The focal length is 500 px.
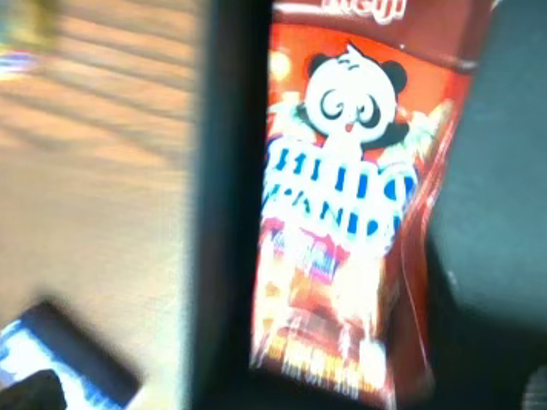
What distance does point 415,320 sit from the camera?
189mm

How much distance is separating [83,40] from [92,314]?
0.14 meters

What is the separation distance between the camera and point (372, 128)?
0.496 feet

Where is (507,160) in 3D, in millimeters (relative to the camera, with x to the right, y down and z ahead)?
(91, -17, 191)

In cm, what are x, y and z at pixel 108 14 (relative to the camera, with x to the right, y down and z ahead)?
(-7.5, -8.7, 23.3)

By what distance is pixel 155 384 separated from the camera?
10.90 inches

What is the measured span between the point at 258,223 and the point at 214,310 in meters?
0.04

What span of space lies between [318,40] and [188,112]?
9.6 centimetres

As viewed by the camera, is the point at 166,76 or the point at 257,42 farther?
the point at 166,76

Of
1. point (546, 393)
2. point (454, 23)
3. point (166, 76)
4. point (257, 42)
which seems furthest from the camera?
point (166, 76)

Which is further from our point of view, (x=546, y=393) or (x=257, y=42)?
(x=257, y=42)

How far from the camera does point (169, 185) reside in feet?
0.80

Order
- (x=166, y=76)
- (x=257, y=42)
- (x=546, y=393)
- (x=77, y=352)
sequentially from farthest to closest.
(x=77, y=352) → (x=166, y=76) → (x=257, y=42) → (x=546, y=393)

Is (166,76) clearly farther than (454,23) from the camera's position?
Yes

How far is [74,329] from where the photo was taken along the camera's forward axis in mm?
286

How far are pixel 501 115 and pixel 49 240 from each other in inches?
9.18

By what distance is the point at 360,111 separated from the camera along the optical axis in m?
0.15

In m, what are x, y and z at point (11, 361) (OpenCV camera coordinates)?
(-0.145, 0.087, 0.275)

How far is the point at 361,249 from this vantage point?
16.1cm

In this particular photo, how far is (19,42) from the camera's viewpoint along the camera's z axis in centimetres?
23.1

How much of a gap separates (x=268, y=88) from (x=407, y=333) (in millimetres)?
103

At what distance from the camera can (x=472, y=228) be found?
0.20 meters

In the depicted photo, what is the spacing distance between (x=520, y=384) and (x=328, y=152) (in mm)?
140
